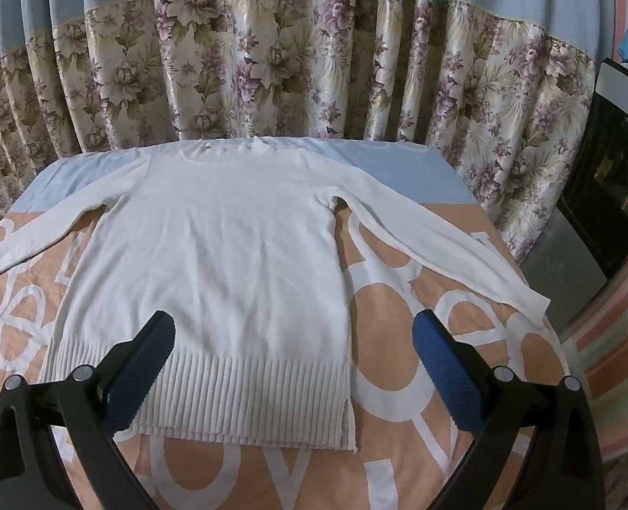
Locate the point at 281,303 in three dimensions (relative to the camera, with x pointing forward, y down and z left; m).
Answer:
(0.320, 0.054, 0.036)

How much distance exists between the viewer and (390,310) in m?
0.32

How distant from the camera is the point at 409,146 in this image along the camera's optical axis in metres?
0.63

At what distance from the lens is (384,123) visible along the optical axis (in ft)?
2.36

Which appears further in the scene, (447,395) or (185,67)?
(185,67)

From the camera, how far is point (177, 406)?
0.740 ft

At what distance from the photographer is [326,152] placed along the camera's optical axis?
0.57m

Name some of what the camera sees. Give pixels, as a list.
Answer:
- dark appliance (614, 195)

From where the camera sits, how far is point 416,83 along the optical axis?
62.9 centimetres

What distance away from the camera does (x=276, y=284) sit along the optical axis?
337 millimetres

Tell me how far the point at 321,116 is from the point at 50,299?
73.3 cm

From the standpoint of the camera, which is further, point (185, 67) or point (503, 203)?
point (503, 203)

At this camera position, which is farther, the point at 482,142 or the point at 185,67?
the point at 482,142

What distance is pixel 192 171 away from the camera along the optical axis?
1.622 feet

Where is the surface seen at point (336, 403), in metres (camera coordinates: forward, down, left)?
(0.246, 0.140, -0.023)

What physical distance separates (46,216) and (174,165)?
0.30 metres

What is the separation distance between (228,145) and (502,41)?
2.594 feet

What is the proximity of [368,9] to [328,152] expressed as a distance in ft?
1.48
